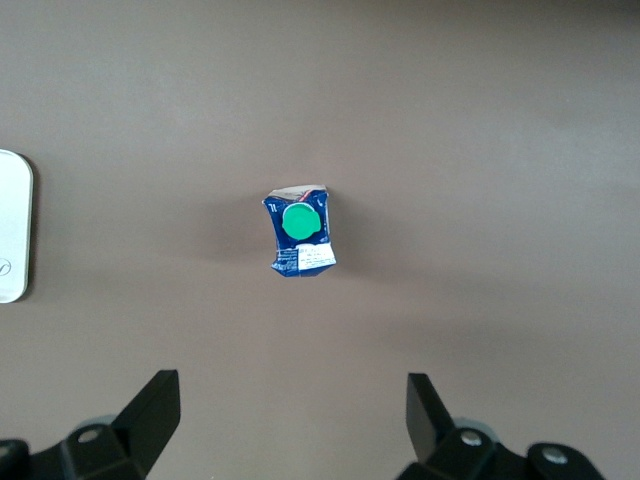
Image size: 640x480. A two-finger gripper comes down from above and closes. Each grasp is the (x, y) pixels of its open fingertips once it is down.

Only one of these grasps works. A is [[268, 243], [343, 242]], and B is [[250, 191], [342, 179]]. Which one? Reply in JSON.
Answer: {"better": "A", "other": "slips"}

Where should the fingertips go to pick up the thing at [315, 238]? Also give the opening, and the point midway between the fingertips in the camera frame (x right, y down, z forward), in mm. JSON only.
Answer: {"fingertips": [[267, 236], [339, 227]], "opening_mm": 72, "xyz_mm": [-19, -9, 380]}

